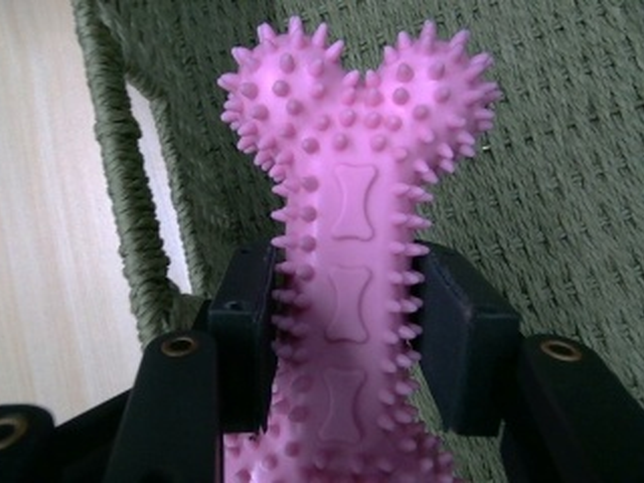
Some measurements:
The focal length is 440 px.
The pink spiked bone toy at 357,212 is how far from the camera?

73 millimetres

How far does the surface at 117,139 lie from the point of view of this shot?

122 millimetres

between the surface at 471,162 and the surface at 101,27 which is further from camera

the surface at 471,162

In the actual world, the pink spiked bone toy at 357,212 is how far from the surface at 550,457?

43 millimetres

